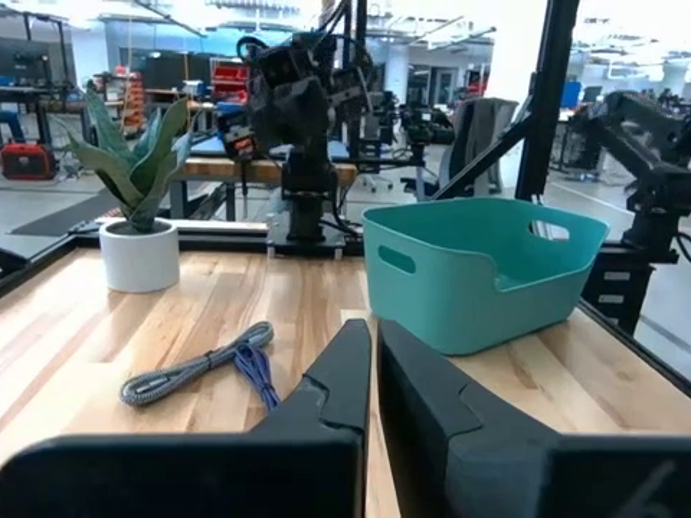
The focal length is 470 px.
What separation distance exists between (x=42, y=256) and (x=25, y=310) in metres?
0.147

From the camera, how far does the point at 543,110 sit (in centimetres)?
71.5

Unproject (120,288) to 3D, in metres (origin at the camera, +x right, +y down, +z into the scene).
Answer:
(-0.292, 0.038, 0.598)

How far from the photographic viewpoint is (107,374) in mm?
425

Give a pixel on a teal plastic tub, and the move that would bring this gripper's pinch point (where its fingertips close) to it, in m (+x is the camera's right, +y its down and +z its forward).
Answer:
[482, 274], offset (0.121, -0.006, 0.332)

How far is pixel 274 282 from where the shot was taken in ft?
2.144

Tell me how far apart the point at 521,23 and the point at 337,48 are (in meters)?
4.289

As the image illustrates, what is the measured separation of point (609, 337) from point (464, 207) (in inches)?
9.45

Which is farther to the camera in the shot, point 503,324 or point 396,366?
point 503,324

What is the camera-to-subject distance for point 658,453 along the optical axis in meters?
0.036

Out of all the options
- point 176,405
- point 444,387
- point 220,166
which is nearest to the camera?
point 444,387

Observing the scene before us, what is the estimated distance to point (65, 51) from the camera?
4.486 m

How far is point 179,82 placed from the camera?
181.40 inches

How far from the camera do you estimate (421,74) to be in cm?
459.5

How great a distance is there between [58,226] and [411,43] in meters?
3.507

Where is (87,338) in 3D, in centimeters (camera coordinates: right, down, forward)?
(-27.1, 8.4, 48.3)

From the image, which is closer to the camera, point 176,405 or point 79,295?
point 176,405

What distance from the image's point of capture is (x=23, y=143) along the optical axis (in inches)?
182.90
